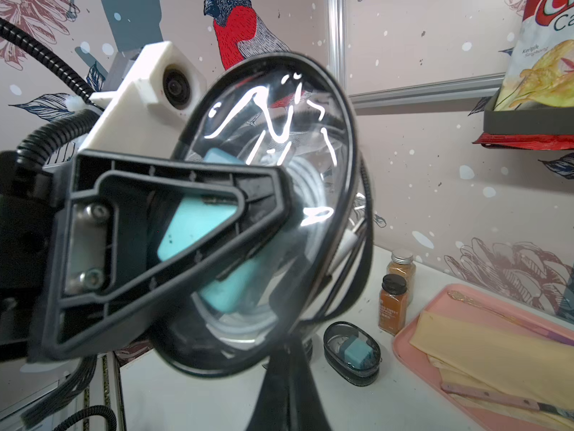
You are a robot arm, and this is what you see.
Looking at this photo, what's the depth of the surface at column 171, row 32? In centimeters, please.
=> The depth is 46.7 centimeters.
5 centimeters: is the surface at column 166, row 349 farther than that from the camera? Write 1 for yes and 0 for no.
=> 1
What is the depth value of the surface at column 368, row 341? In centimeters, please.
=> 43.9 centimeters from the camera.
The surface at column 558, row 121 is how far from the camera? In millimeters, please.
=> 323 millimeters, roughly.
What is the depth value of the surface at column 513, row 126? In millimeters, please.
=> Roughly 361 millimeters from the viewpoint.
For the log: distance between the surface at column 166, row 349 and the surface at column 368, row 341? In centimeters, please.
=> 43.6 centimeters or so.
